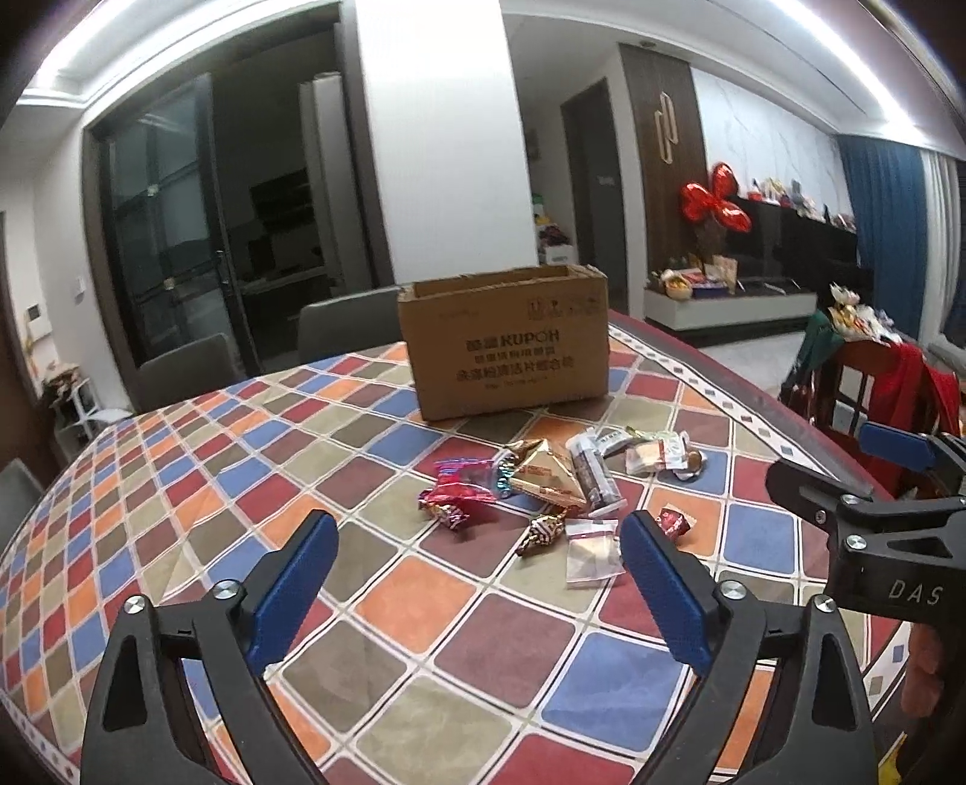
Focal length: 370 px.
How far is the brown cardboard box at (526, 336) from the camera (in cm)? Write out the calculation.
Physical span ≈ 22.2 cm
Edges: (409, 353), (606, 325)
Span in pixels = √((606 − 409)² + (353 − 325)²) = 199 px
Distance = focal length × physical span ÷ span in pixels = 370 × 22.2 ÷ 199 = 41.3 cm
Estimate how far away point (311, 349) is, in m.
0.793
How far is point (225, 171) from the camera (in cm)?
238.6
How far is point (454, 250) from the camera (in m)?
1.380
